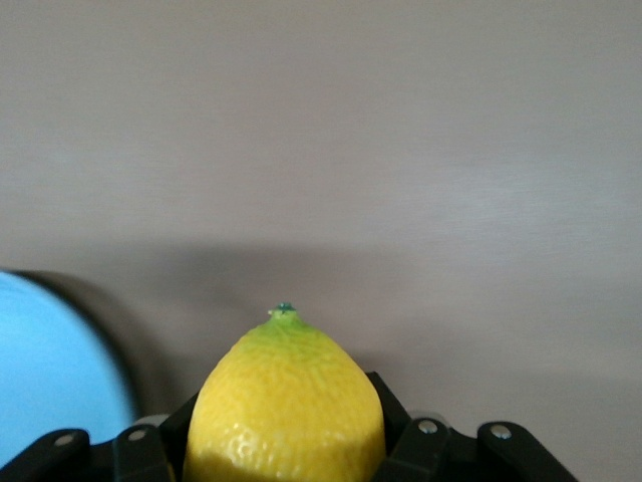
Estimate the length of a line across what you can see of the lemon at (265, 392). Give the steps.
Actual size ≈ 5.1 cm
Edge pixels: (200, 392), (375, 392)
Size in the image = 375 − 200 = 175 px
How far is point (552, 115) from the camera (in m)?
0.20
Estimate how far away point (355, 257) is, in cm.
21.2
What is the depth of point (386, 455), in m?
0.09
